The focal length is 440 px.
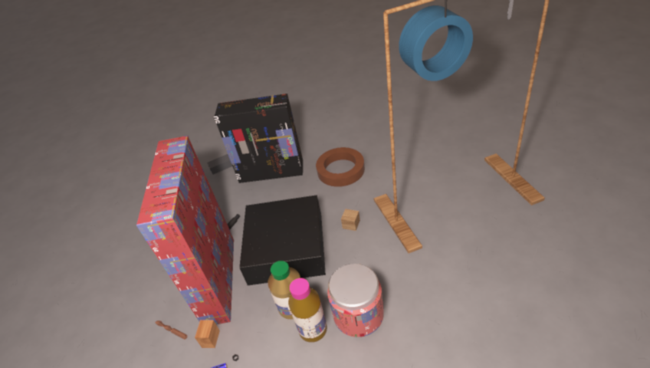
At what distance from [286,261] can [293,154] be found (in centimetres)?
29.6

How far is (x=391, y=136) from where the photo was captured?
75.7 cm

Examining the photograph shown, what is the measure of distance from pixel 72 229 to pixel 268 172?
1.572 ft

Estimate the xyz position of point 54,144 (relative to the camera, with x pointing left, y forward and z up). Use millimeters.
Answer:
(814, 1331, 119)

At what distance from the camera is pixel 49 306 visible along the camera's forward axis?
88.6 cm

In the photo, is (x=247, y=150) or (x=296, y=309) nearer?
(x=296, y=309)

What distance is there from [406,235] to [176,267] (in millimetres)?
432

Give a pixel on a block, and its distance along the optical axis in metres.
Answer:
(219, 164), 1.107 metres

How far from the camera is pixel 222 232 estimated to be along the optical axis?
2.825 feet

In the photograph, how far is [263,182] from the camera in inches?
42.01

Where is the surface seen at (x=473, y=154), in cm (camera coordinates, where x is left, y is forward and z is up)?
(-34.5, 103.0, 6.9)

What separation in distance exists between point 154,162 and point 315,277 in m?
0.358

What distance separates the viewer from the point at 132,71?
1621mm

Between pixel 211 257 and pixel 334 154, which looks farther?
pixel 334 154

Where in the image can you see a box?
[188, 230]

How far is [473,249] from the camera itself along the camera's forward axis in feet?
2.749

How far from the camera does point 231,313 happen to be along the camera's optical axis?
812mm

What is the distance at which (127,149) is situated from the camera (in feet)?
4.111

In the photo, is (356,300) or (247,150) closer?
(356,300)
